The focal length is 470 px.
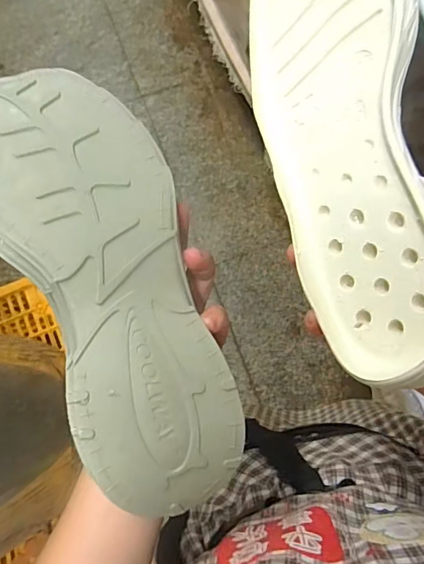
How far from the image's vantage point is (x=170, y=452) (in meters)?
0.239

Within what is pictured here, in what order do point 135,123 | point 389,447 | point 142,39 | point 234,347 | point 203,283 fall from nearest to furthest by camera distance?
point 135,123
point 203,283
point 389,447
point 234,347
point 142,39

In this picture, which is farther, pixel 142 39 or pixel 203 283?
pixel 142 39

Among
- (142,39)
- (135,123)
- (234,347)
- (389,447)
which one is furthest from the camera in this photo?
(142,39)

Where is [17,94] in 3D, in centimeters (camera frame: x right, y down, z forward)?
(-10.7, -10.3, 26.6)

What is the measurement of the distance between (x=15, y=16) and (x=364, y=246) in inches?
74.20

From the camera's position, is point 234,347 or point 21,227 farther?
point 234,347

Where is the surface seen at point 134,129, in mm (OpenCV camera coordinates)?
(-43, -85, 268)

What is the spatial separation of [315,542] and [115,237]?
0.642 ft

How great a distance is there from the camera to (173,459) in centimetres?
24.0

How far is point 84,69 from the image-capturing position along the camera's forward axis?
64.07 inches

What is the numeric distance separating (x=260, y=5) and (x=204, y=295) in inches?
7.00

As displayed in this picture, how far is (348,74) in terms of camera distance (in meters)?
0.252

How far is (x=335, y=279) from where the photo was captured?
0.253 meters

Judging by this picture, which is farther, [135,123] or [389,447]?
[389,447]

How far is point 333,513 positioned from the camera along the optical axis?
282 millimetres

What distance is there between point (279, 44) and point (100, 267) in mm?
168

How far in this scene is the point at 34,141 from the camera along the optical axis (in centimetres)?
25.8

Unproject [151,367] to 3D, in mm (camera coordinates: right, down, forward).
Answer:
(-31, 44, 245)

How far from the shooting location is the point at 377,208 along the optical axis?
9.25 inches

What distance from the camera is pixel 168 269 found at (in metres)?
0.262

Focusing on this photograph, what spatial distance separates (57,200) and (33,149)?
3.2 centimetres

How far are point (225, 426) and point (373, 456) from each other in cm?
22.9
